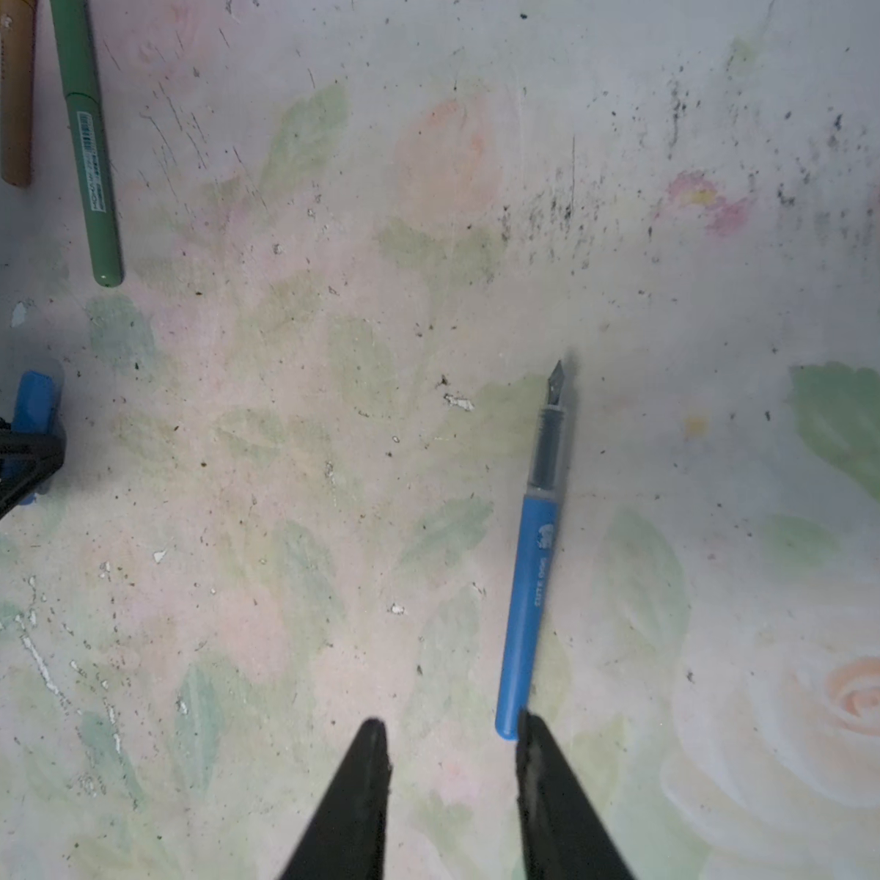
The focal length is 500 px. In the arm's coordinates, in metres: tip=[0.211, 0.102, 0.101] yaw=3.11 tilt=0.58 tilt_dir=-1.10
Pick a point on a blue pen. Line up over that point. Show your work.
Blue pen: pixel (538, 505)
Going straight down, the gripper lands at: (513, 620)
Offset right in the image ≈ 0.010 m
Offset up in the image ≈ 0.038 m
Image right, in the arm's axes = (cos(yaw), sin(yaw)) = (cos(3.11), sin(3.11)) = (-1.000, 0.032)
Image up, in the arm's axes = (-sin(yaw), cos(yaw)) = (-0.032, -1.000)
Move = offset right × image right + offset up × image up = 0.010 × (-1.000, 0.032) + 0.038 × (-0.032, -1.000) = (-0.011, -0.038) m
Target = tip + move = (0.211, 0.102) + (-0.011, -0.038) = (0.200, 0.064) m
Distance to move = √((-0.011)² + (-0.038)²) = 0.040 m
Lined up already (within 0.02 m)? 0.040 ≥ 0.02, so no
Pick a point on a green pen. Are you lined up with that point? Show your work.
Green pen: pixel (78, 93)
Going straight down, the gripper lands at: (513, 620)
Offset right in the image ≈ -0.193 m
Offset up in the image ≈ 0.210 m
Image right, in the arm's axes = (cos(yaw), sin(yaw)) = (cos(3.11), sin(3.11)) = (-1.000, 0.032)
Image up, in the arm's axes = (-sin(yaw), cos(yaw)) = (-0.032, -1.000)
Move = offset right × image right + offset up × image up = -0.193 × (-1.000, 0.032) + 0.210 × (-0.032, -1.000) = (0.186, -0.216) m
Target = tip + move = (0.211, 0.102) + (0.186, -0.216) = (0.397, -0.114) m
Distance to move = √(0.186² + (-0.216)²) = 0.285 m
Lined up (within 0.02 m)? 0.285 ≥ 0.02, so no
